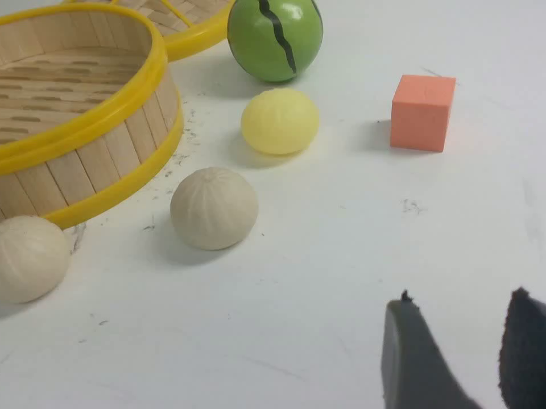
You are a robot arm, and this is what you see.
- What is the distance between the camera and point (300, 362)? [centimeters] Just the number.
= 24.0
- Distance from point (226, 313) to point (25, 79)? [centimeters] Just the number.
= 29.5
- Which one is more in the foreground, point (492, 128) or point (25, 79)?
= point (492, 128)
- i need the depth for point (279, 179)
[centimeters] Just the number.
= 33.9
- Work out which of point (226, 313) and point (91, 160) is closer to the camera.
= point (226, 313)
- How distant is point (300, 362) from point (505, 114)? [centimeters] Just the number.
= 23.2
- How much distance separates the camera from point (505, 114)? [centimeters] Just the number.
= 36.0
